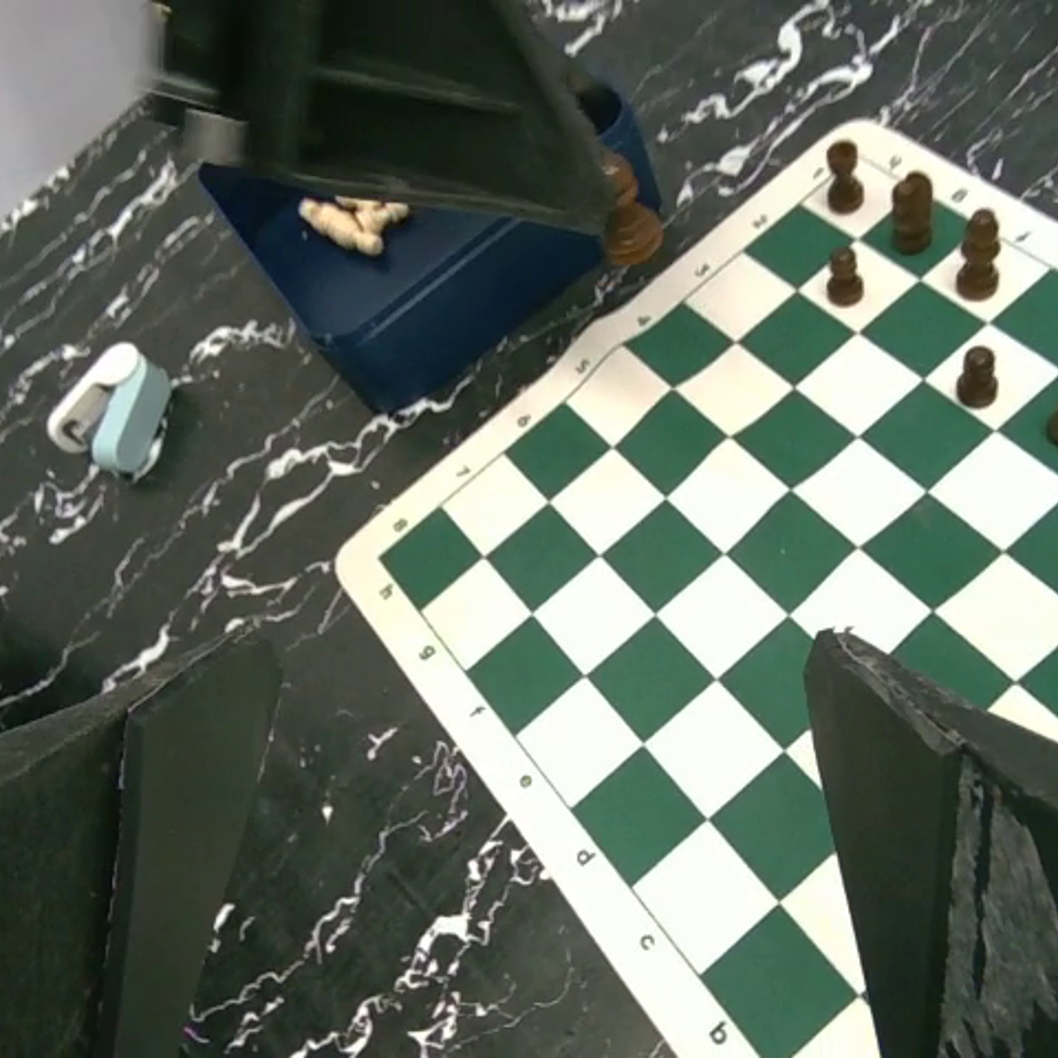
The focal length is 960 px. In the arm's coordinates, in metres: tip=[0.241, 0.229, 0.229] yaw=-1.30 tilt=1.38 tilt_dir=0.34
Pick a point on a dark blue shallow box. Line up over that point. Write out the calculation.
Dark blue shallow box: pixel (406, 314)
Going straight down, the gripper lands at: (751, 871)
Gap right in the image ≈ -0.124 m
Gap up in the image ≈ 0.238 m
Image right, in the arm's axes = (cos(yaw), sin(yaw)) = (cos(-1.30), sin(-1.30)) = (0.267, -0.964)
Image up, in the arm's axes = (-sin(yaw), cos(yaw)) = (0.964, 0.267)
Move = gap right × image right + gap up × image up = -0.124 × (0.267, -0.964) + 0.238 × (0.964, 0.267) = (0.196, 0.183) m
Goal = tip + move = (0.241, 0.229) + (0.196, 0.183) = (0.437, 0.412) m
Length of the move = √(0.196² + 0.183²) = 0.268 m
Lined up before moving (within 0.02 m)? 0.268 ≥ 0.02, so no
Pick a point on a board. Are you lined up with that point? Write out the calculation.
Board: pixel (737, 490)
Going straight down, the gripper lands at: (751, 871)
Gap right in the image ≈ 0.008 m
Gap up in the image ≈ 0.149 m
Image right, in the arm's axes = (cos(yaw), sin(yaw)) = (cos(-1.30), sin(-1.30)) = (0.267, -0.964)
Image up, in the arm's axes = (-sin(yaw), cos(yaw)) = (0.964, 0.267)
Move = gap right × image right + gap up × image up = 0.008 × (0.267, -0.964) + 0.149 × (0.964, 0.267) = (0.146, 0.032) m
Goal = tip + move = (0.241, 0.229) + (0.146, 0.032) = (0.387, 0.261) m
Length of the move = √(0.146² + 0.032²) = 0.149 m
Lined up (within 0.02 m)? 0.149 ≥ 0.02, so no
